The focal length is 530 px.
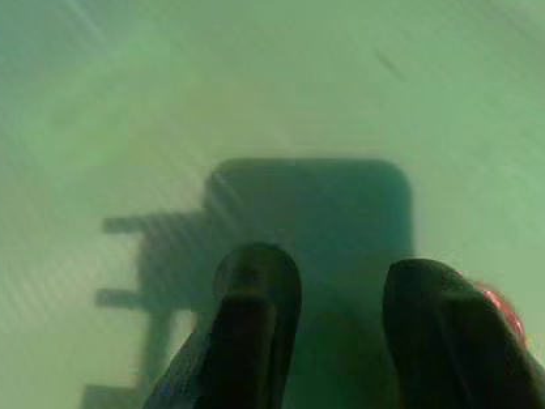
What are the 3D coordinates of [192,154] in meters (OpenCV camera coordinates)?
(-0.020, -0.012, 0.132)

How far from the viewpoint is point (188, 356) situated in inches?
3.09

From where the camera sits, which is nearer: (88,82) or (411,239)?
(411,239)

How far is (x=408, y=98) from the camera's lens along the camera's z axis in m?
0.127

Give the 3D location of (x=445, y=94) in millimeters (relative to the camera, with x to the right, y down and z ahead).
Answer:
(42, -26, 125)

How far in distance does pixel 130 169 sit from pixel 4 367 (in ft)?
0.182

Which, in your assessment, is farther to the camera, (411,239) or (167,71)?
(167,71)

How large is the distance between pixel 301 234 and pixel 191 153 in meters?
0.035

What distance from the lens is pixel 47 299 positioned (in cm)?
12.7

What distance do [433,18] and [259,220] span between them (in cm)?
6.6

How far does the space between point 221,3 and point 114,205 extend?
61 millimetres

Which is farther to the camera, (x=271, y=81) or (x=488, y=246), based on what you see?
(x=271, y=81)

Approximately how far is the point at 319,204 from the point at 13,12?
0.106 meters

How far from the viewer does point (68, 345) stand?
0.122m

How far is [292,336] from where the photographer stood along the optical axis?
100mm

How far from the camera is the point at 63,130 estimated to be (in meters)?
0.141

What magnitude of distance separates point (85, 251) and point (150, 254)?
0.017 meters

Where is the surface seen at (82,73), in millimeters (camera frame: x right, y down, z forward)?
(-51, -35, 145)

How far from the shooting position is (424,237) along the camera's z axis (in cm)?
11.6

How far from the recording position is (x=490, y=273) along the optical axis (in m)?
0.111

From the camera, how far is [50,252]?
0.130m
